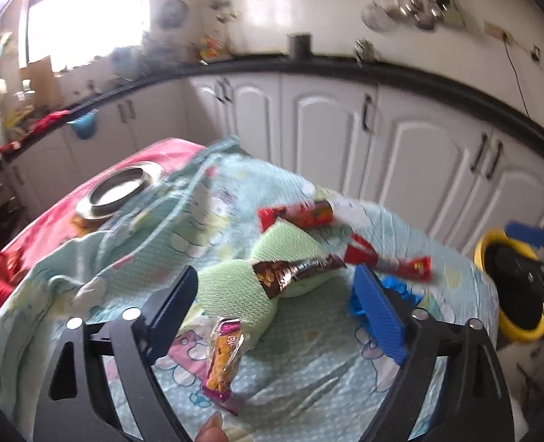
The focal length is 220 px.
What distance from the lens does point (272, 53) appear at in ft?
3.35

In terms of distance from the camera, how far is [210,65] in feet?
3.07

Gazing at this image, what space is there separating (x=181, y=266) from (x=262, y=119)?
89.1 cm

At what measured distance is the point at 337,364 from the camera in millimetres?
157

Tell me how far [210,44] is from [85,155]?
3.953ft

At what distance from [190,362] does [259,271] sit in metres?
0.10

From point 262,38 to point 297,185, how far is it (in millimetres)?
1529

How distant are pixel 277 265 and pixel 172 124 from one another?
144.8 cm

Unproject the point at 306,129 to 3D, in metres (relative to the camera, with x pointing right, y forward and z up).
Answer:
(0.139, 0.829, 0.362)

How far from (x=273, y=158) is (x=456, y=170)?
796mm

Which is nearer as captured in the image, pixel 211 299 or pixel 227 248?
pixel 211 299

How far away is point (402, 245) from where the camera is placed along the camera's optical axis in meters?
0.25

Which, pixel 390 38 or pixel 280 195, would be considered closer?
pixel 280 195

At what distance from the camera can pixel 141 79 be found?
50.17 inches

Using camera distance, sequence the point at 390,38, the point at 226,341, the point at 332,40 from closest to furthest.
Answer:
the point at 226,341 < the point at 390,38 < the point at 332,40

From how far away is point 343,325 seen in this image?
184mm

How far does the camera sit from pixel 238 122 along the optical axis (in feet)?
3.54

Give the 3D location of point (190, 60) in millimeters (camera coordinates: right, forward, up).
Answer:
(-706, 1469, 1375)

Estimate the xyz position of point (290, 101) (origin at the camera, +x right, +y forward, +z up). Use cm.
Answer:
(7.4, 80.0, 47.4)

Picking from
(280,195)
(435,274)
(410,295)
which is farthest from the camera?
(280,195)

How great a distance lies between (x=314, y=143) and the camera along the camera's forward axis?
843 millimetres

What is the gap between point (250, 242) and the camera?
0.26 metres

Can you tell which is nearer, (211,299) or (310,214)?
(211,299)
